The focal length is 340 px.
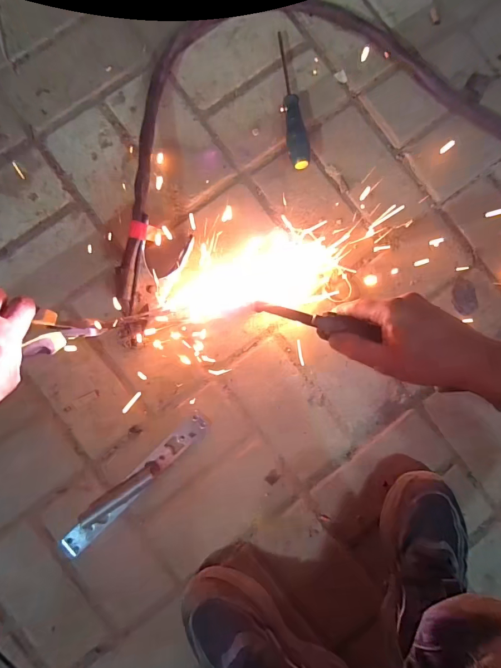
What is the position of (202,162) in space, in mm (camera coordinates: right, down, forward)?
(-67, -237, 466)

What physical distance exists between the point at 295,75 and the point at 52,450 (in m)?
0.617

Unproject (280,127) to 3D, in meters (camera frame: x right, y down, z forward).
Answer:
(0.042, -0.292, 0.476)

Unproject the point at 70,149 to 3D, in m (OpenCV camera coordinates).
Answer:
(-0.243, -0.249, 0.455)

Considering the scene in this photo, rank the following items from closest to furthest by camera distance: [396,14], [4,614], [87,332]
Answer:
[87,332] < [4,614] < [396,14]

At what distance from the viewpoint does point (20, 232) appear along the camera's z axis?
1.473 ft

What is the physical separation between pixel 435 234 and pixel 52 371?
0.560 metres

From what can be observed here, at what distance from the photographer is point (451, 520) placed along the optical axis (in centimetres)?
42.6

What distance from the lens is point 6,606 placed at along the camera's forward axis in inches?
17.08

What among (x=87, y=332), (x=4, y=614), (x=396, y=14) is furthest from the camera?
(x=396, y=14)

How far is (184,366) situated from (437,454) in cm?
37.9

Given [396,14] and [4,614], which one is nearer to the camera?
[4,614]

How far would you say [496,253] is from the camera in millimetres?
489

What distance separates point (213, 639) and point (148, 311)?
0.401m

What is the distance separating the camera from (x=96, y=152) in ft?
1.498

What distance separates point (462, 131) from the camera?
47.8 cm

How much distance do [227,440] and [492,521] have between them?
39.5 centimetres

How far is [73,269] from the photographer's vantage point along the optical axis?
45.7 centimetres

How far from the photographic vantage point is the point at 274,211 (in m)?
0.471

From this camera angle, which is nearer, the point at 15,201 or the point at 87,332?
the point at 87,332

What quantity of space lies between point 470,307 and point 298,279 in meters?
0.253

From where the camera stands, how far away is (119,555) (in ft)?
1.482

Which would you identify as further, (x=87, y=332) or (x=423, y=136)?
(x=423, y=136)
